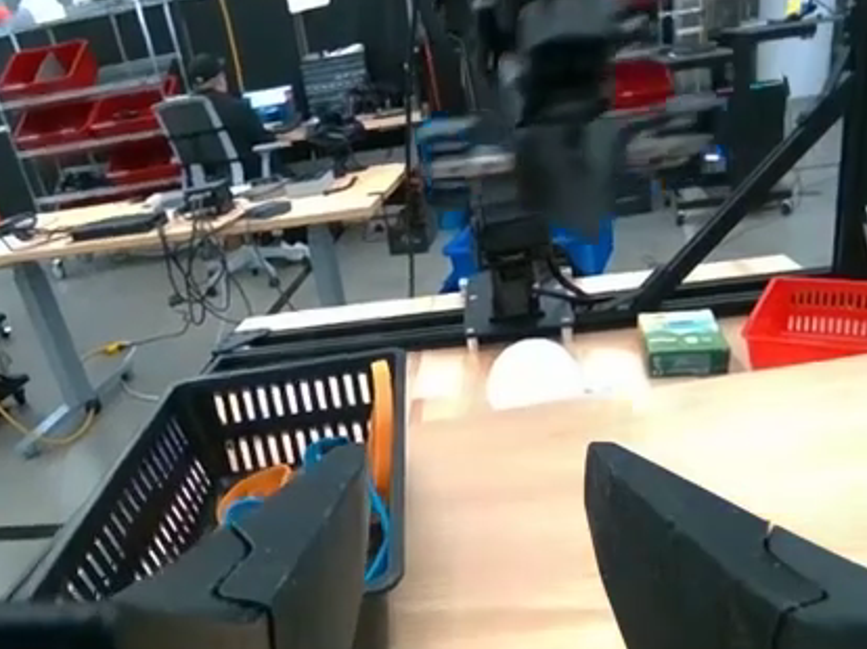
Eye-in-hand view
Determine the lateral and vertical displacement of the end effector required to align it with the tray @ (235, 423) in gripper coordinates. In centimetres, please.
left: 9.8 cm / down: 8.3 cm
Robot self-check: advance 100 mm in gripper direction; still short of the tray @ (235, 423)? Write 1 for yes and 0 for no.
1
